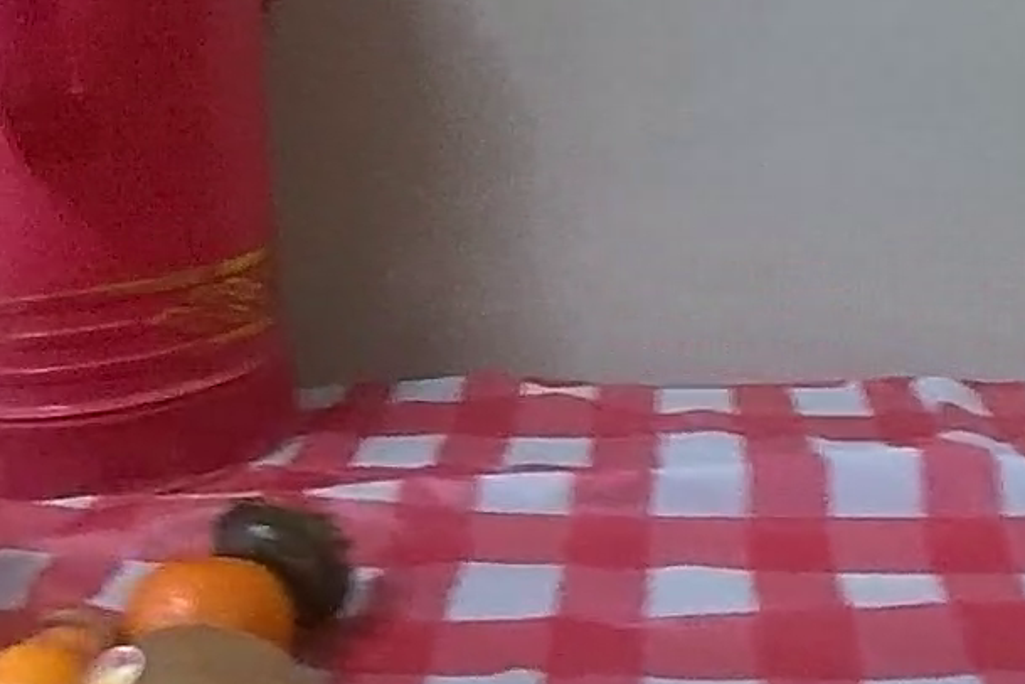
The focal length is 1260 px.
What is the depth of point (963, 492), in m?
0.397
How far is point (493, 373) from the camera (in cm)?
54.2
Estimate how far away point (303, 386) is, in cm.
57.2
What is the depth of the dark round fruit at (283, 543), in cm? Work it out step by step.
True span ≈ 4.0 cm
Opposite edges: (236, 504), (347, 597)
Span in pixels = √((347 − 236)² + (597 − 504)²) = 145 px
Distance = focal length × true span ÷ span in pixels = 1260 × 4.0 ÷ 145 = 34.8 cm
